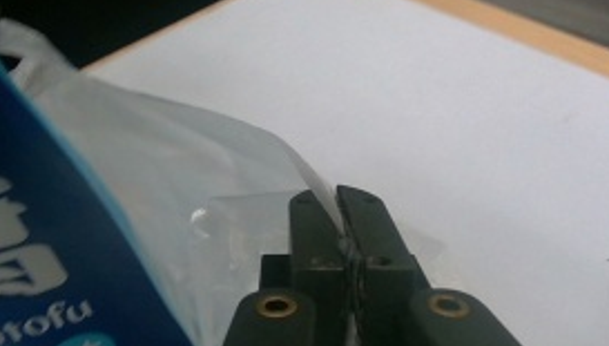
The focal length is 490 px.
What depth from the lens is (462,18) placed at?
1.308 feet

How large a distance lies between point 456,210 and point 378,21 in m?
0.200

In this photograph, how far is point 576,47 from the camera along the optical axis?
1.232 ft

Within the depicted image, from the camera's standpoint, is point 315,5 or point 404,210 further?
point 315,5

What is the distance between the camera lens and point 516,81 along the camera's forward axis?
13.07 inches

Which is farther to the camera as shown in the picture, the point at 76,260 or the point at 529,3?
the point at 529,3

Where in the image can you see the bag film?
(188,177)

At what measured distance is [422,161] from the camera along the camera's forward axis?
288 millimetres

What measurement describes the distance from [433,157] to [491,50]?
12.0 centimetres

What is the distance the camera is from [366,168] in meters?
0.288

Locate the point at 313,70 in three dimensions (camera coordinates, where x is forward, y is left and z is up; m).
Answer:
(0.361, -0.006, 0.075)

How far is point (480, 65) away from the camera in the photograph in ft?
1.139

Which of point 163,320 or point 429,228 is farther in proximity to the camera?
point 429,228

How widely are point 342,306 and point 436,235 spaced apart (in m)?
0.186

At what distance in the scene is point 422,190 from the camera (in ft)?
0.896

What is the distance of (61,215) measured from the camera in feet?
0.294

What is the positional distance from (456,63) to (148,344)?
1.009 ft

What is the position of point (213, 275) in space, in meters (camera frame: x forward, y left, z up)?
(0.226, 0.043, -0.049)
